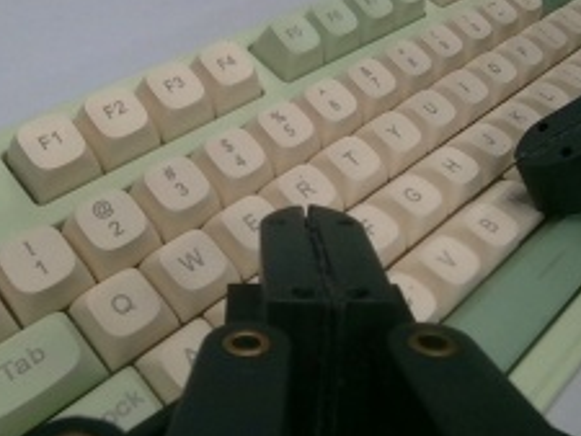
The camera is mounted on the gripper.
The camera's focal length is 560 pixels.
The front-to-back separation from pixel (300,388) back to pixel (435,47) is 121 mm.
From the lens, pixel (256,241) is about 137 mm away.
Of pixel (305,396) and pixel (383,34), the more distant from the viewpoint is pixel (383,34).
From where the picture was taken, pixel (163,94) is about 152 mm away.
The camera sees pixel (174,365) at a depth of 114 mm.
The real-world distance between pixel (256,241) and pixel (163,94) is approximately 50 mm.
